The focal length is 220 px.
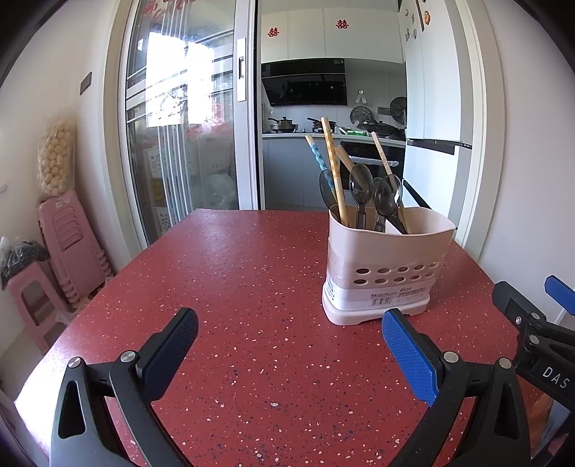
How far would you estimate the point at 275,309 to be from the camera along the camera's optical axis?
0.29 m

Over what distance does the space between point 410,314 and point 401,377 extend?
0.323 feet

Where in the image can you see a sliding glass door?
(187, 119)

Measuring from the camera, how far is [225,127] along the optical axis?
0.60 meters

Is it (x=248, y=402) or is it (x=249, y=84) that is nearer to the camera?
(x=248, y=402)

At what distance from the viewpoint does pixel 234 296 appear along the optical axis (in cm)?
31.3

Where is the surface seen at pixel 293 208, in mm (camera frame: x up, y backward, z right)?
(364, -2177, 36)

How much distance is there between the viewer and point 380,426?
14.0 centimetres

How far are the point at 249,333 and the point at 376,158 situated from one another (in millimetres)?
1890

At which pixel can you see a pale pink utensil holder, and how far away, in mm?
[386,266], 220 mm

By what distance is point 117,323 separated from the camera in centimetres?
24.3

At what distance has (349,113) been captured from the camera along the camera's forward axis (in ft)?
6.58

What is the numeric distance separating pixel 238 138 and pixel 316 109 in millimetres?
1940

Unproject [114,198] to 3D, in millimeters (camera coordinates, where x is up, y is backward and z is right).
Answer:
(226, -799, -840)

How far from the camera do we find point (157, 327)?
0.25 m

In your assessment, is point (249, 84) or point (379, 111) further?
point (379, 111)

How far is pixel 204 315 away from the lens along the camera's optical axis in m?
0.28

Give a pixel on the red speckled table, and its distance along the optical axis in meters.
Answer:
(244, 272), 0.365 meters

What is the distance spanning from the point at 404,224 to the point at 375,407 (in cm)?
22.2
